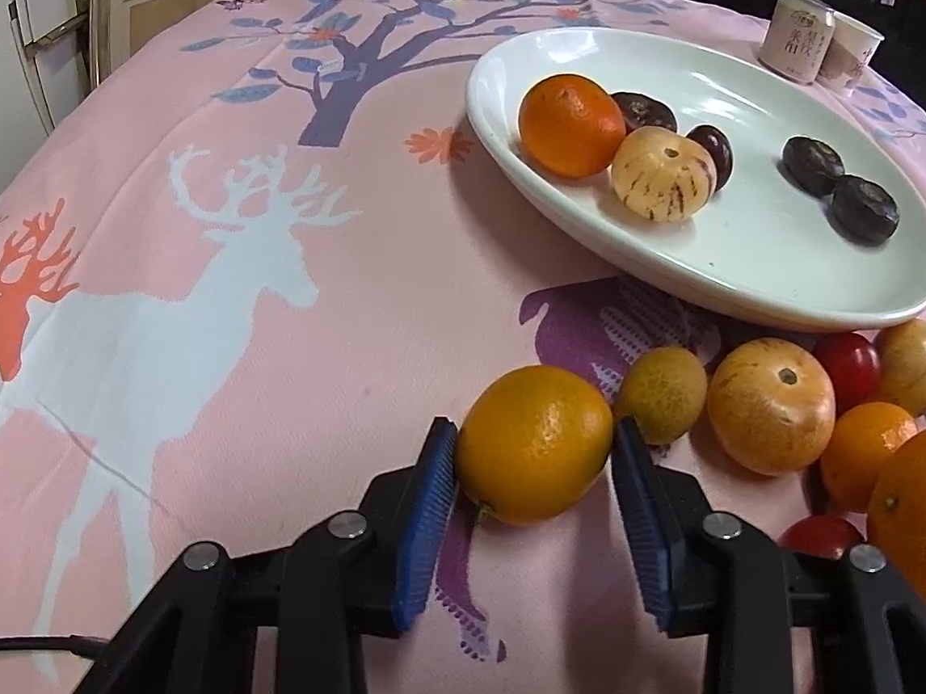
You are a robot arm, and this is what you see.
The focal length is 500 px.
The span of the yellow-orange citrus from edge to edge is 3 centimetres.
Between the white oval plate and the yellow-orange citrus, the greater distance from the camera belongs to the white oval plate.
